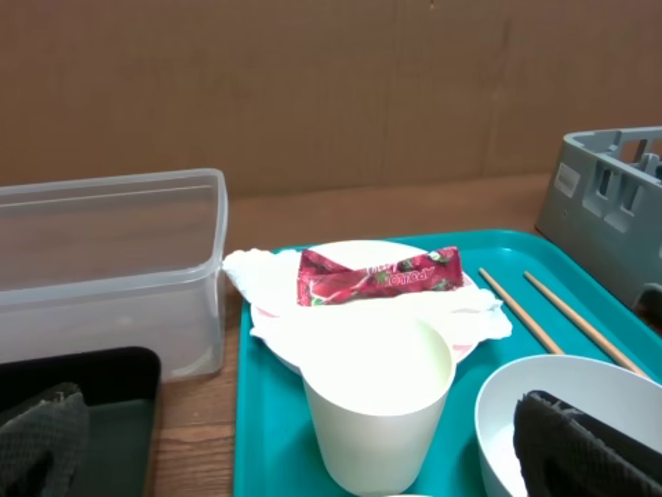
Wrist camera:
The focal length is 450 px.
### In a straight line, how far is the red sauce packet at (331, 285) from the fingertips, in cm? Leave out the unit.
27.7

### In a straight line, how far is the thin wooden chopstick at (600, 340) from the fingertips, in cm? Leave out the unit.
32.9

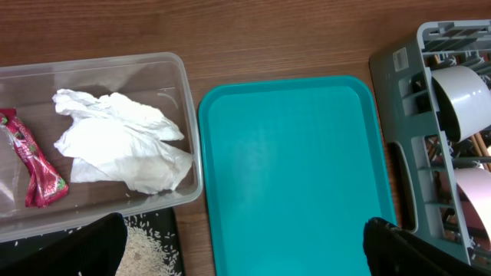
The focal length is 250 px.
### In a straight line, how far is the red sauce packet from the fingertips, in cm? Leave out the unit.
35.6

